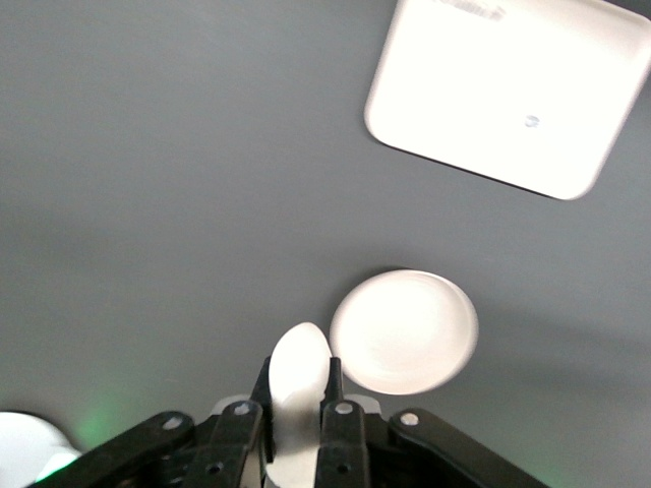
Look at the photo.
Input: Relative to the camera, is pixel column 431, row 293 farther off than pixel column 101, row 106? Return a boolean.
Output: true
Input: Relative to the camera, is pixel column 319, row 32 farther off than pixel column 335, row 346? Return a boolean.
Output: false
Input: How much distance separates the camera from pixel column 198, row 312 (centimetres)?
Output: 55.2cm
